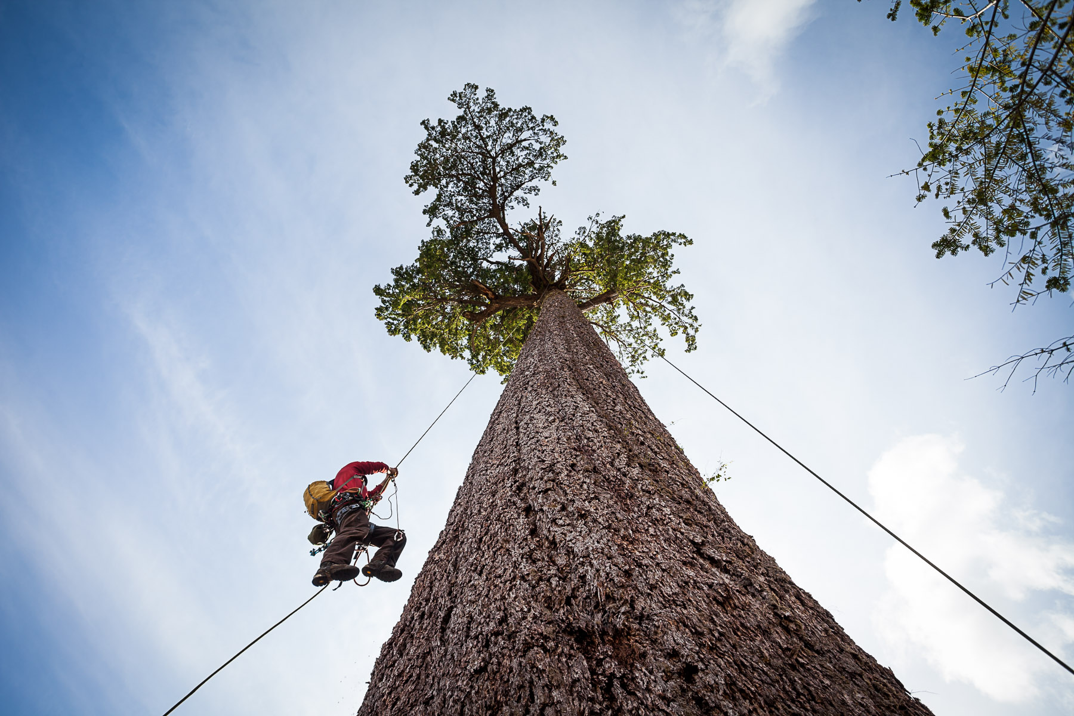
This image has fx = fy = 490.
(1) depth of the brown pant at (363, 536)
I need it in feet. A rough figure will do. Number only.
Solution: 15
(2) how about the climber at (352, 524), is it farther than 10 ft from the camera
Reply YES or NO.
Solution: YES
